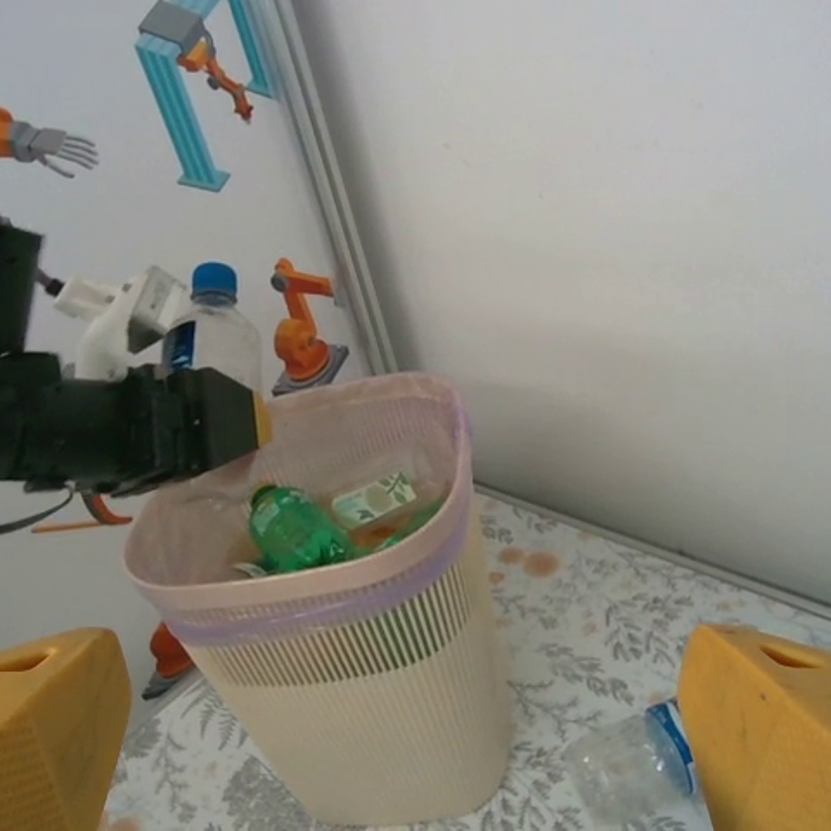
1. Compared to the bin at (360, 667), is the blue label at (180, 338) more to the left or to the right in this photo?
left
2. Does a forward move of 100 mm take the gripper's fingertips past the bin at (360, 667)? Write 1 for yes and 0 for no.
0
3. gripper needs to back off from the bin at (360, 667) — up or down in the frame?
up
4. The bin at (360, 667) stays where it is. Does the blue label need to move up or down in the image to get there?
down
